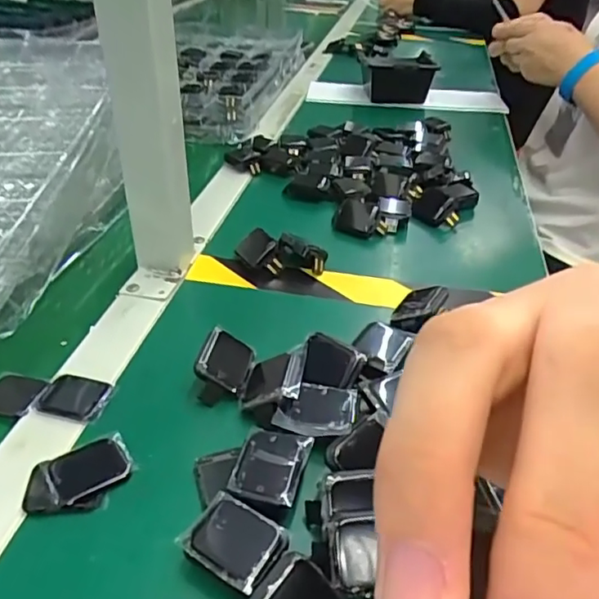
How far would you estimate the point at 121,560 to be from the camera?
0.272 metres

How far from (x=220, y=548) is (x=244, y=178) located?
457 mm

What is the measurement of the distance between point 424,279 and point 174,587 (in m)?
0.458

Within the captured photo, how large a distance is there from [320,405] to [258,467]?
0.186 feet

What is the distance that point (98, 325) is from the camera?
16.53 inches

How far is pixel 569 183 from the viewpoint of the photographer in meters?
0.816

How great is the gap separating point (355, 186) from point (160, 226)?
0.730ft

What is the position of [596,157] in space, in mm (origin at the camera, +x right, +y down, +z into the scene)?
(403, -193, 763)

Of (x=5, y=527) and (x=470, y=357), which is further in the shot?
(x=5, y=527)

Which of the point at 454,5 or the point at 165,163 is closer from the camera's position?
the point at 165,163

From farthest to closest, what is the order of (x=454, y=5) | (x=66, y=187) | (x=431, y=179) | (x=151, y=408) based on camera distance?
(x=454, y=5) > (x=431, y=179) > (x=66, y=187) > (x=151, y=408)

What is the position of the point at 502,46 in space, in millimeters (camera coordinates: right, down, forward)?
(296, -370, 822)

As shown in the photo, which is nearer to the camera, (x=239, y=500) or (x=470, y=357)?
(x=470, y=357)

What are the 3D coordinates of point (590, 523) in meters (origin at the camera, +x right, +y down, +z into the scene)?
(0.040, 0.031, 0.077)

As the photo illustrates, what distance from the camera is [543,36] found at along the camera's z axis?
74.6cm

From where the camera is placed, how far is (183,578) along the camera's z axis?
0.267 m

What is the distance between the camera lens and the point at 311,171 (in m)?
0.610

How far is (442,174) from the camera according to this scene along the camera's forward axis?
605 mm

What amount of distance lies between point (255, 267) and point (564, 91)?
514mm

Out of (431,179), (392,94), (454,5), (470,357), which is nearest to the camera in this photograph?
(470,357)

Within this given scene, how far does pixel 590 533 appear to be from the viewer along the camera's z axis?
77mm

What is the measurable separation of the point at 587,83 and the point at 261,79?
17.22 inches

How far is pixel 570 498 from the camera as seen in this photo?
0.260 ft
